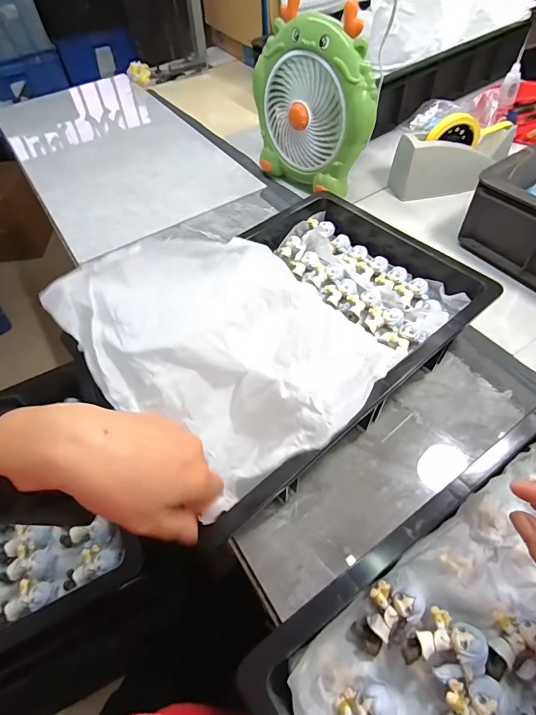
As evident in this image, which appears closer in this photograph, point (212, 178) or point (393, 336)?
point (393, 336)

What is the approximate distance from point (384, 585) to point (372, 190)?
63.6 cm

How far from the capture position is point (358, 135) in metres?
0.600

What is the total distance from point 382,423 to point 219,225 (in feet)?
1.434

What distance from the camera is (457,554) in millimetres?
352

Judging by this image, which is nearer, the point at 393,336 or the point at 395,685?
the point at 395,685

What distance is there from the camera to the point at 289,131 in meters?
0.676

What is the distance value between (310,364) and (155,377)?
14.4 centimetres

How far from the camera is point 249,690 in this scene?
0.258m

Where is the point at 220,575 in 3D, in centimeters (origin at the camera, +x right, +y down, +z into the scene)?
(-7.0, 31.7, 57.2)

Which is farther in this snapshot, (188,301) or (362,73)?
(362,73)

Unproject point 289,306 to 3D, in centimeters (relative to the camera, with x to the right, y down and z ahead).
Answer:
(2.4, -5.8, 43.7)

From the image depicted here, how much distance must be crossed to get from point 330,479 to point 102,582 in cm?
25.4

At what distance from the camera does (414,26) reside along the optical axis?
33.62 inches

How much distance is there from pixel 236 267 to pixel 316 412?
213mm

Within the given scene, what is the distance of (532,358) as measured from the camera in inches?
19.52

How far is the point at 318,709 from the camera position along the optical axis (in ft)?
0.899

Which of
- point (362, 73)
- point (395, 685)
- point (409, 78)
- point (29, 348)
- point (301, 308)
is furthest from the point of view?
point (29, 348)

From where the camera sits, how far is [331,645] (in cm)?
32.0

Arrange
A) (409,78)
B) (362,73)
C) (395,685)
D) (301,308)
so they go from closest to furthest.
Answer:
(395,685), (301,308), (362,73), (409,78)

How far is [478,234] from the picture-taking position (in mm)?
585

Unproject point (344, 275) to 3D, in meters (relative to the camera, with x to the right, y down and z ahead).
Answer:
(0.103, -0.112, 0.528)

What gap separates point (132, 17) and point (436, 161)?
4.953 feet
